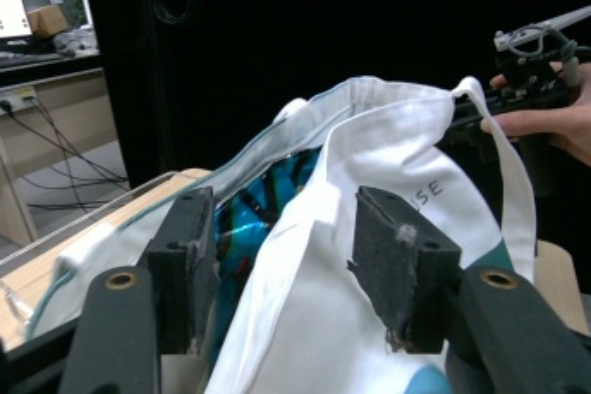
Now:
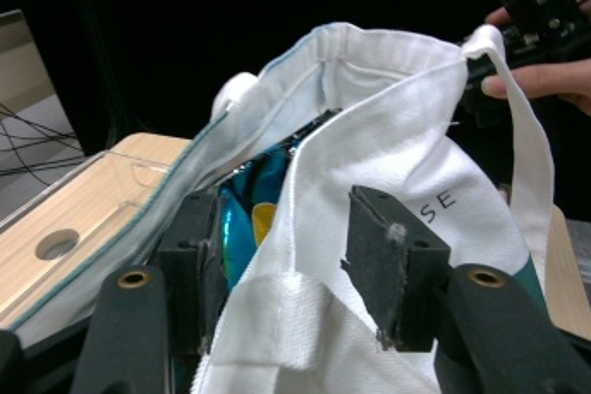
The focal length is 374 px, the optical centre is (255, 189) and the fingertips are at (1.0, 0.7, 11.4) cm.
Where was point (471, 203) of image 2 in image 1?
[455, 193]
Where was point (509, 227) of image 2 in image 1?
[484, 214]
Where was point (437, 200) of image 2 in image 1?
[428, 187]
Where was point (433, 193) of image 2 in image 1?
[426, 181]
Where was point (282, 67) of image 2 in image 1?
[324, 100]
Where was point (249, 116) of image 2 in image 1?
[299, 126]
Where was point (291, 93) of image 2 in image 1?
[329, 122]
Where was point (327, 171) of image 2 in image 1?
[349, 153]
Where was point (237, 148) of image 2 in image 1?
[289, 148]
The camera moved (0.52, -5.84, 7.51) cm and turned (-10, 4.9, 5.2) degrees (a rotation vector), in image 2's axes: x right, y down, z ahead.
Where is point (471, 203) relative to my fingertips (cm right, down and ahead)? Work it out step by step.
Same point in image 1: (455, 193)
Lens distortion: small
With the camera's turn undone = (455, 193) rotated by (10, -4.9, -5.2) degrees = (415, 112)
Parallax in y = 112 - 203 = -91 px
Pixels from centre = 112 - 189 = -77 px
Depth = (focal length * move down - pixels from centre * move ahead) / parallax = (374 * (-5.84) - (-77) * 7.51) / (-91) = (-2184.16 - (-578.27)) / (-91) = -1605.89 / (-91) = 17.6 cm
Right of the camera = (x - centre x) * depth / focal length = (471 - 255) * 17.6 / 374 = 10.2 cm
Down from the camera = (y - centre y) * depth / focal length = (203 - 189) * 17.6 / 374 = 0.7 cm
Offset = (right, down, depth) - fingertips = (10.2, 0.7, 17.6) - (1.0, 0.7, 11.4) = (9.2, 0.0, 6.2) cm
Would closing now pinch that exact spot? no
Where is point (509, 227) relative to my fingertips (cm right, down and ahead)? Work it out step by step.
Same point in image 1: (484, 214)
Lens distortion: small
With the camera's turn undone = (484, 214) rotated by (10, -4.9, -5.2) degrees = (442, 130)
Parallax in y = 130 - 227 = -97 px
Pixels from centre = 130 - 189 = -59 px
Depth = (focal length * move down - pixels from centre * move ahead) / parallax = (374 * (-5.84) - (-59) * 7.51) / (-97) = (-2184.16 - (-443.09)) / (-97) = -1741.07 / (-97) = 17.9 cm
Right of the camera: about 12.3 cm
Down from the camera: about 1.9 cm
Offset = (right, down, depth) - fingertips = (12.3, 1.9, 17.9) - (1.0, 0.7, 11.4) = (11.3, 1.2, 6.5) cm
Would closing now pinch that exact spot? no
